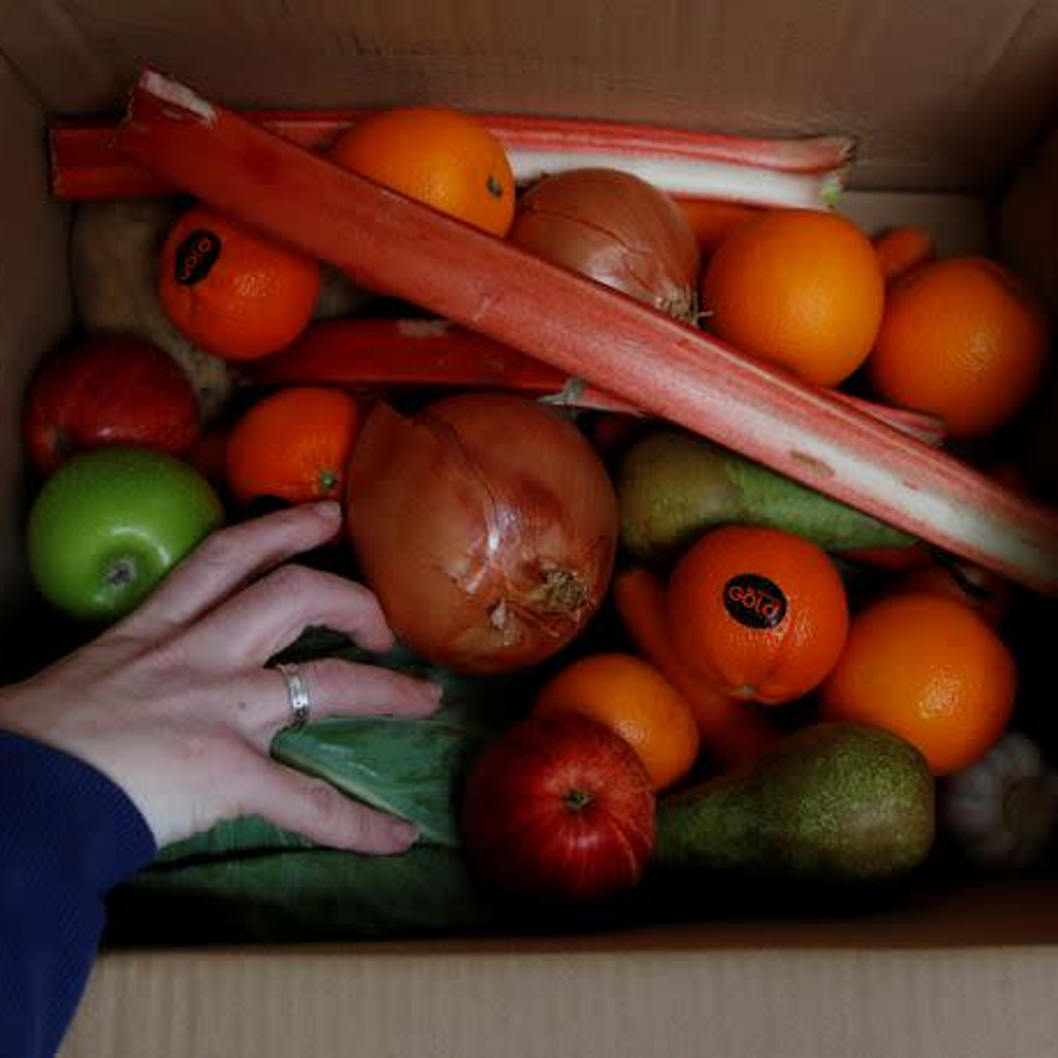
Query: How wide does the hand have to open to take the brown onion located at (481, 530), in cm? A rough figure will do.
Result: About 9cm, judging by the image.
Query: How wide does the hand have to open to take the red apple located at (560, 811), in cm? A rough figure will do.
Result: About 7cm, judging by the image.
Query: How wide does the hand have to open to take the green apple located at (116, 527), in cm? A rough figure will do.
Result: About 7cm, judging by the image.
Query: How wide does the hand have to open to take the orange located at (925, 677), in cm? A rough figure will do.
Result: About 7cm, judging by the image.
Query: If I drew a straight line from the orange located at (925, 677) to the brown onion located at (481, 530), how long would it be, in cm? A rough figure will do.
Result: The distance is about 17cm.
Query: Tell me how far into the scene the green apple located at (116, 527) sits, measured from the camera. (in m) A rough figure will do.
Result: Close to 0.59m.
